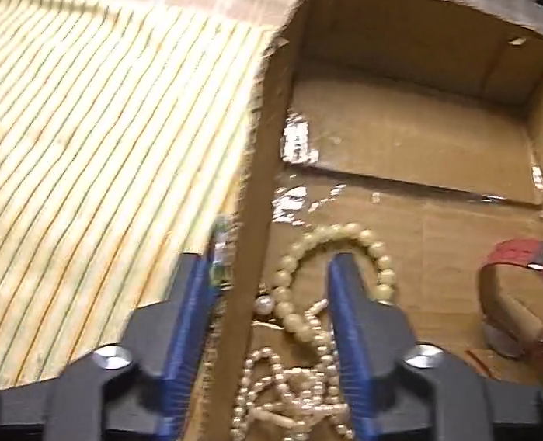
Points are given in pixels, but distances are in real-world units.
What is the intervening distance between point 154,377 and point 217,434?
0.079m

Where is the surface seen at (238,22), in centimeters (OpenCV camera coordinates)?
(-2.1, -12.9, 29.3)

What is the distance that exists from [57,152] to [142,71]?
71 millimetres

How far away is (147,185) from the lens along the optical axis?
0.757ft

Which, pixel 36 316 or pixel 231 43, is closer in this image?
pixel 36 316

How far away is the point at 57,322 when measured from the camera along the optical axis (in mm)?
194

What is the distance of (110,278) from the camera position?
8.15 inches

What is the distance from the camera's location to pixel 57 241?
0.211 meters

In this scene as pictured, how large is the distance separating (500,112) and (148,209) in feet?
0.720

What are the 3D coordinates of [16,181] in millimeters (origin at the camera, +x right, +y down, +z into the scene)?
(-131, -16, 222)

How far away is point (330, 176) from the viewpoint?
240 mm

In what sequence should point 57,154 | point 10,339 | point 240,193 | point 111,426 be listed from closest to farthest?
point 111,426, point 240,193, point 10,339, point 57,154

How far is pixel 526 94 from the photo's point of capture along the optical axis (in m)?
0.267

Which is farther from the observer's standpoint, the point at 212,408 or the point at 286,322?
the point at 286,322

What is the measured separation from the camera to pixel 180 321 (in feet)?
0.306

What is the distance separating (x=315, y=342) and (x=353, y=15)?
17.5 cm

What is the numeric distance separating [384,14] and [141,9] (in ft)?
0.510

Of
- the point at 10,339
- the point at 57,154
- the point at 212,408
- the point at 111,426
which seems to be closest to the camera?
the point at 111,426

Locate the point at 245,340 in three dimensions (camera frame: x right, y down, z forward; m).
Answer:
(-0.010, 0.049, 0.189)

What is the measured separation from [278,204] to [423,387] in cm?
15.8

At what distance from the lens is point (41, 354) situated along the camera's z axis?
0.186 meters

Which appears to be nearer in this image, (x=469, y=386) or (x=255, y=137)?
(x=469, y=386)

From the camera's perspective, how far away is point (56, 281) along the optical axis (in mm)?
203
